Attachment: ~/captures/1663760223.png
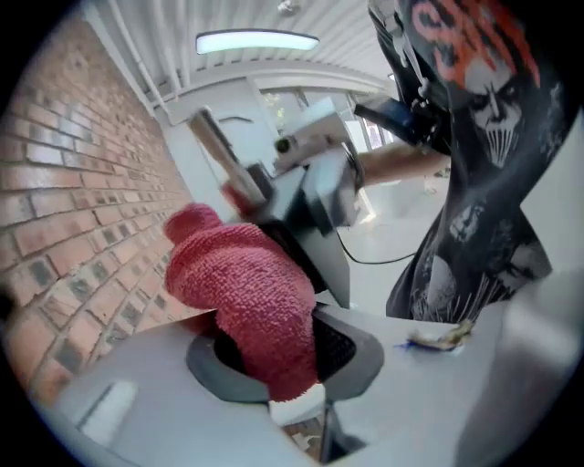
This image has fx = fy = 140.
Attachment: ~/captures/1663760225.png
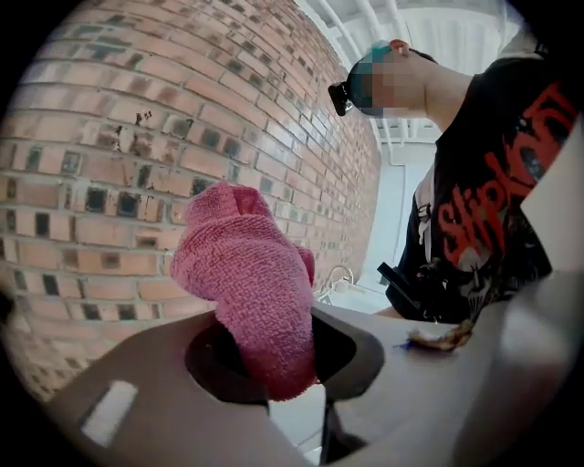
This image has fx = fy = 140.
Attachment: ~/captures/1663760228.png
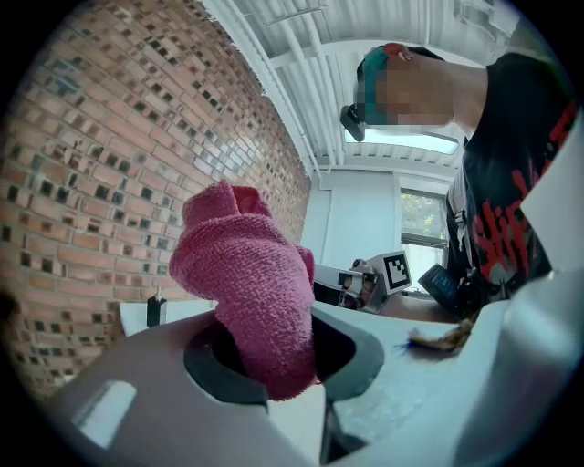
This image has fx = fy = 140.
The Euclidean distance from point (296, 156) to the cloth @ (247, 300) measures 185.2 centimeters.
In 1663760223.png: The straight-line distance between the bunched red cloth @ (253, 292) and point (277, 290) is 1.3 centimeters.
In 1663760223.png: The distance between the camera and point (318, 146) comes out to 12.0 centimeters.
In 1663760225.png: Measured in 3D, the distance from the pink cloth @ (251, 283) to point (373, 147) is 189.6 centimeters.
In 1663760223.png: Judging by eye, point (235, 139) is 155.2 centimeters from the camera.
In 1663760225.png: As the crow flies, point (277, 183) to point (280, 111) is 25.1 centimeters.
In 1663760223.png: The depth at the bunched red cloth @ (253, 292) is 6.7 centimeters.
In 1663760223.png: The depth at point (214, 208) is 162.3 centimeters.
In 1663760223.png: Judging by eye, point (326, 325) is 6.9 centimeters from the camera.
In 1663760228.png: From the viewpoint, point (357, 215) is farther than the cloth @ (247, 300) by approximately 187.1 centimeters.
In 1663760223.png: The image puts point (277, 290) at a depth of 7.2 centimeters.
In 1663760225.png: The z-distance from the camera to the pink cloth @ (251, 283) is 6.6 centimeters.
